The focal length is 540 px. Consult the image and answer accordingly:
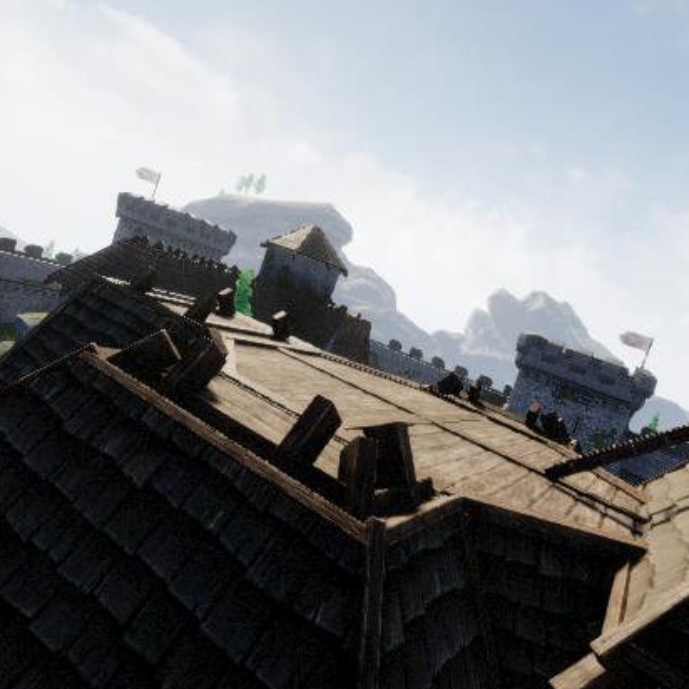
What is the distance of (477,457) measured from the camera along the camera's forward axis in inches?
251

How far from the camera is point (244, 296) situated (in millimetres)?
25920

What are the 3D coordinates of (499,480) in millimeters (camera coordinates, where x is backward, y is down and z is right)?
(-5643, 1388, 1591)

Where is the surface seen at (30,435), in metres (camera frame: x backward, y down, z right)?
(-4.05, 0.68, -2.37)

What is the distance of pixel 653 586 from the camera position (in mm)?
3694

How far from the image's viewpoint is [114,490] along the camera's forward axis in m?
3.60

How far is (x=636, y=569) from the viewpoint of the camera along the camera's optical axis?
4.46m

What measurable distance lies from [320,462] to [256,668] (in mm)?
1480

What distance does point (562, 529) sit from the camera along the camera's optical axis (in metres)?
4.57

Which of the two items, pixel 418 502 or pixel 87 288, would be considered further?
pixel 87 288

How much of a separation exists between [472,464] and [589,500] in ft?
5.02

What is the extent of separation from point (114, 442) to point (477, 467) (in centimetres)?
374

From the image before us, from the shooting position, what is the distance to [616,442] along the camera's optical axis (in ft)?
157

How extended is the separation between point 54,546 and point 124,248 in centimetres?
2649

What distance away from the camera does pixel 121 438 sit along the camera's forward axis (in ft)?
12.6

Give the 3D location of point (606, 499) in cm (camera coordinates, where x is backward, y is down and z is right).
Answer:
(-673, 187, 320)

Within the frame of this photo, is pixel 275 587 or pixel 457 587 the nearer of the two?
pixel 275 587

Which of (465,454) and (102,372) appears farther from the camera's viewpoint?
(465,454)

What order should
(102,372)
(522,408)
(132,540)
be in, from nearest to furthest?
(132,540)
(102,372)
(522,408)

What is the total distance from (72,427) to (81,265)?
26422 millimetres

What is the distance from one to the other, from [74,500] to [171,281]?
24419 mm

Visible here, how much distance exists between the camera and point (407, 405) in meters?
8.19

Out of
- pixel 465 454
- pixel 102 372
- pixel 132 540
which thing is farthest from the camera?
pixel 465 454
